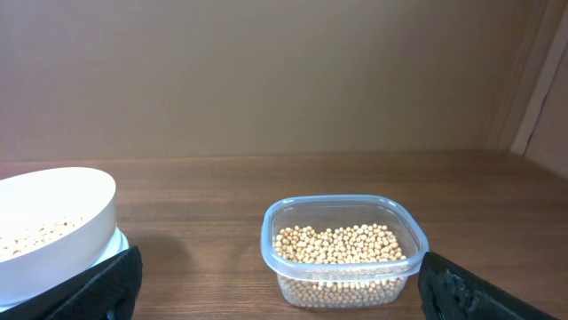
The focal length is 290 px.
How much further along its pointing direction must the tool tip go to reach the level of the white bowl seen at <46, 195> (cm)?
22.5 cm
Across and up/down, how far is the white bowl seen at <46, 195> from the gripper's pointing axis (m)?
left by 0.289 m, then down by 0.113 m
